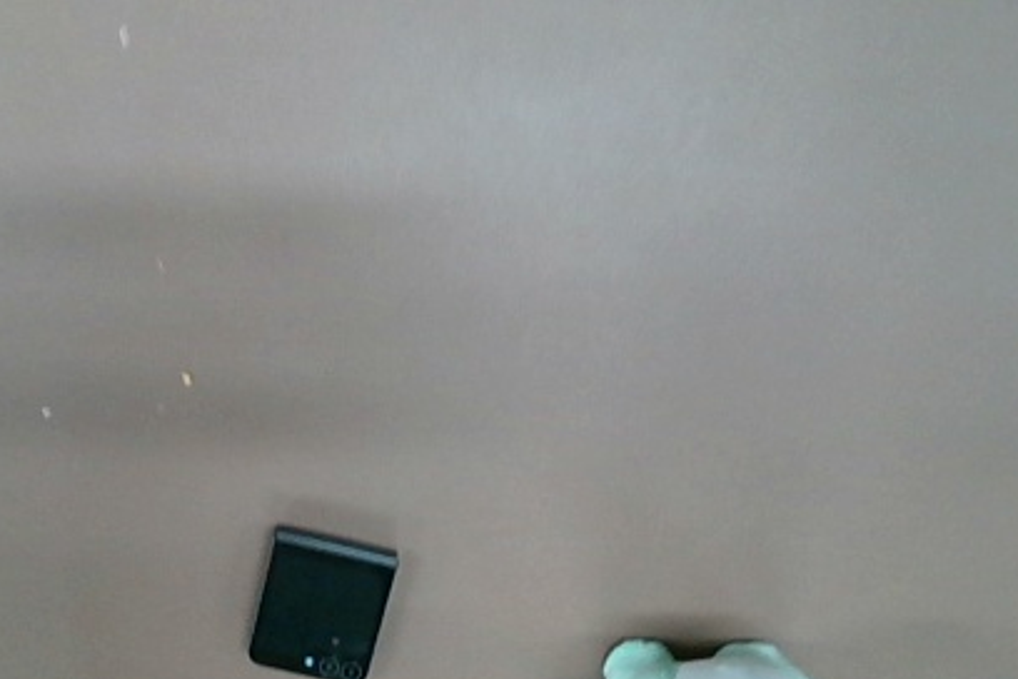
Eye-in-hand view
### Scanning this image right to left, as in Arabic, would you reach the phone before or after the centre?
after

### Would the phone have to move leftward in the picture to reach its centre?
no

